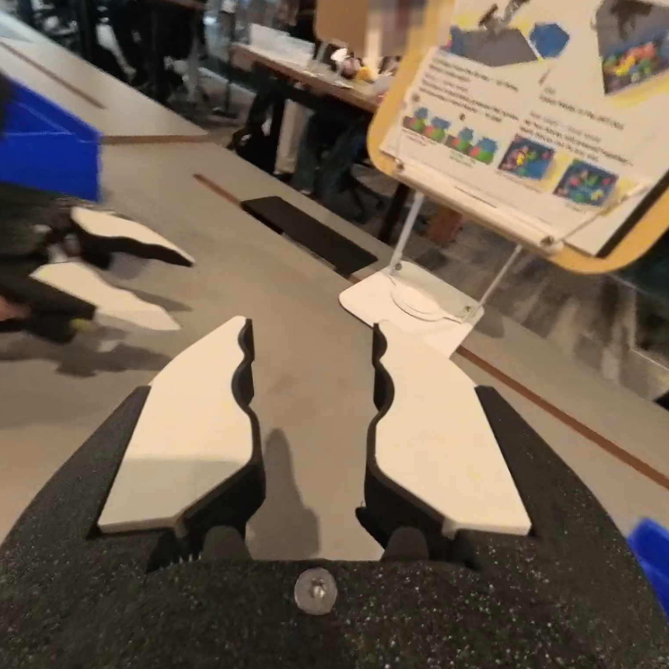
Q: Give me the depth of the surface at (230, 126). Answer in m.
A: Its depth is about 3.428 meters.
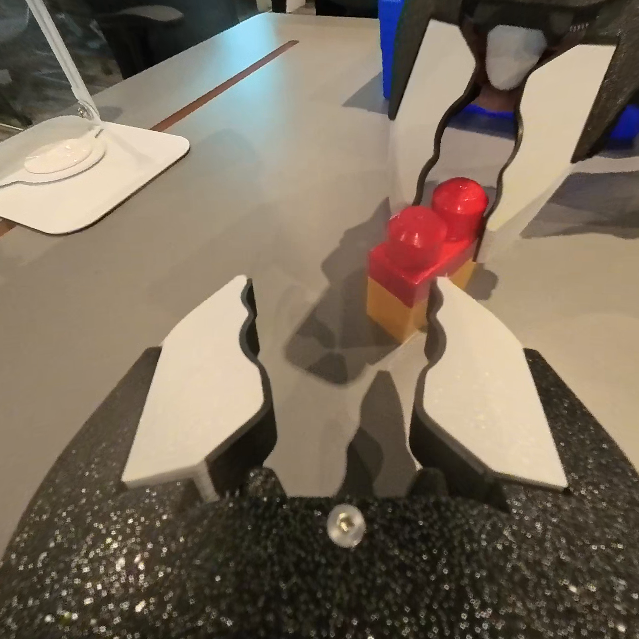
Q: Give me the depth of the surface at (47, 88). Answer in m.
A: Its depth is about 2.271 meters.
